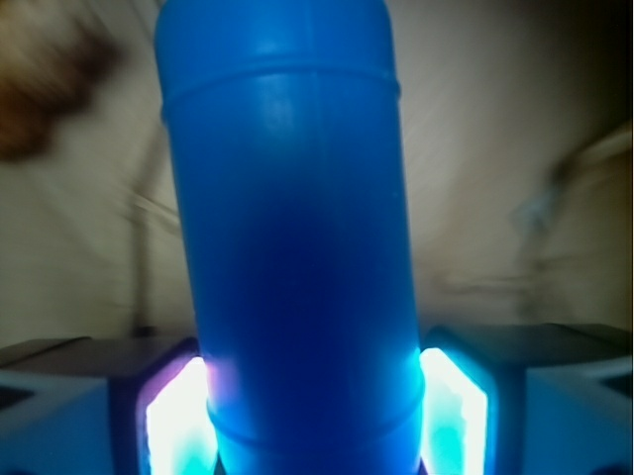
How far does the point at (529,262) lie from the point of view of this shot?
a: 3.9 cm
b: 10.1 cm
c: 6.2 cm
b
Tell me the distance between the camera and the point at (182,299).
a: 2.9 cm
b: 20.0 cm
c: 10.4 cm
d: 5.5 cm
c
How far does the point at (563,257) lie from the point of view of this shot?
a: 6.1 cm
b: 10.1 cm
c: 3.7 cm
b
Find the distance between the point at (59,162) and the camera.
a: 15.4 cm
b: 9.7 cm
b
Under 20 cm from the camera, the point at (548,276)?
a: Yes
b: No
a
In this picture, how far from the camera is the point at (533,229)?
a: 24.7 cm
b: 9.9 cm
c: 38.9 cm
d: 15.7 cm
b
